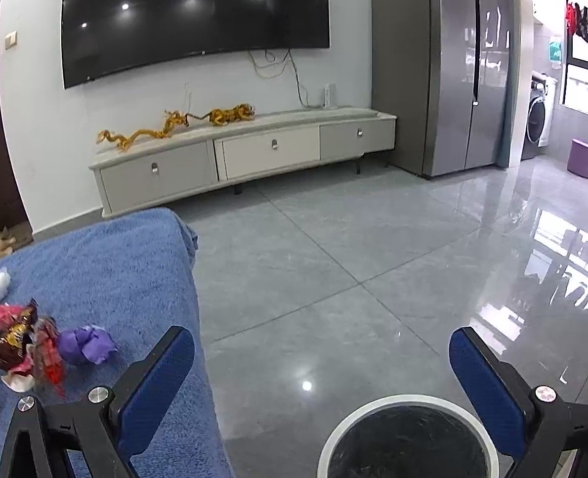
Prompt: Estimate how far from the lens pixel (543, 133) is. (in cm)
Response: 231.8 cm

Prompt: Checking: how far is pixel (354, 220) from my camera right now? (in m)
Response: 1.385 m

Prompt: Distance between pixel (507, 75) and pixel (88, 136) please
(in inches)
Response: 112.1 in

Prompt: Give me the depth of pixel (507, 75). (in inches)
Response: 64.8 in

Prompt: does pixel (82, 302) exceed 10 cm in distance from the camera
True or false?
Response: true

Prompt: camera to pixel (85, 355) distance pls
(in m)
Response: 0.203 m

